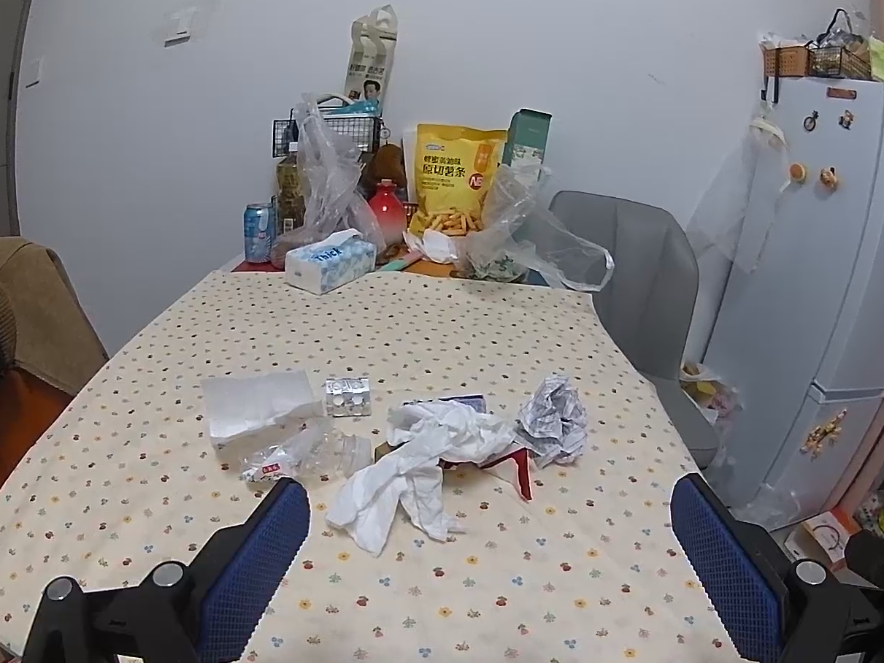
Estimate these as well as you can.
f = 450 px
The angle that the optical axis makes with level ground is 25 degrees.
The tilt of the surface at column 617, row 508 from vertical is 90 degrees.
